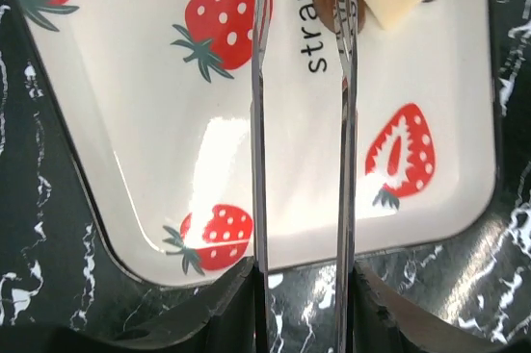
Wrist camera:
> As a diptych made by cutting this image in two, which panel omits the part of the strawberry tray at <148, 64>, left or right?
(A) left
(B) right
B
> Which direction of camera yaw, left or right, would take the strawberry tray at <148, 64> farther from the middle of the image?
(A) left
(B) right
B
